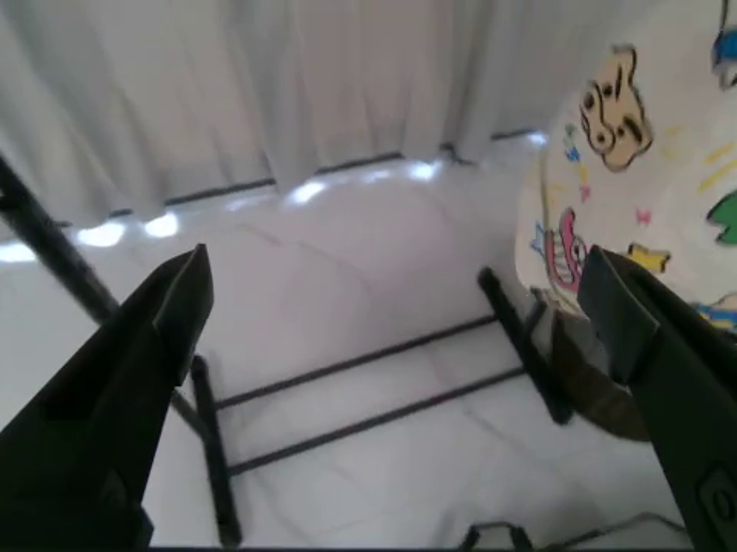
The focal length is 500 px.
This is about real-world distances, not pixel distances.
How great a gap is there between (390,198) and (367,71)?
0.349m

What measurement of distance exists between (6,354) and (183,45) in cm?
83.1

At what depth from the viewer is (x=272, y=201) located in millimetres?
1432

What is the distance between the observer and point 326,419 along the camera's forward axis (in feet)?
3.586

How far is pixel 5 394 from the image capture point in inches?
43.16

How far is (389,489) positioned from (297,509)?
188mm

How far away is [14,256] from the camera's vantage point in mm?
1296

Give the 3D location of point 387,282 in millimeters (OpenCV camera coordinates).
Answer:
(47, 19, 1296)

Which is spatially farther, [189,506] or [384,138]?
[384,138]

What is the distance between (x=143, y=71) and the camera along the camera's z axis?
1.131 meters

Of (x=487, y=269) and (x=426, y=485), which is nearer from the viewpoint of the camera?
(x=426, y=485)

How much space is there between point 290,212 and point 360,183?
0.226 metres

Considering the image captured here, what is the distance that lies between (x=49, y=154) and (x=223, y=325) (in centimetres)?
58.0

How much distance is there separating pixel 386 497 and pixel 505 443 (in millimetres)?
280

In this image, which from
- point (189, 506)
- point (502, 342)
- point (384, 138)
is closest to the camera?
point (189, 506)

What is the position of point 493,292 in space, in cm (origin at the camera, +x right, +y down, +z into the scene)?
(31.0, 4.1, 126.4)

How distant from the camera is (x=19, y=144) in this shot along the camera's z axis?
1.116m

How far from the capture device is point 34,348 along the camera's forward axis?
3.795 feet

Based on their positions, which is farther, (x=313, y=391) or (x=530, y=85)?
(x=530, y=85)

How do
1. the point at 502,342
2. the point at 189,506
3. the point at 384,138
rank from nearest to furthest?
the point at 189,506, the point at 502,342, the point at 384,138

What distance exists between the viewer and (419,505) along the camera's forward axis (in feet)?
3.285

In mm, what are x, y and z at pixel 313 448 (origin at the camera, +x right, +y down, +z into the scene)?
(-116, 366, 1057)

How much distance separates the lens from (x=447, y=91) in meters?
1.352
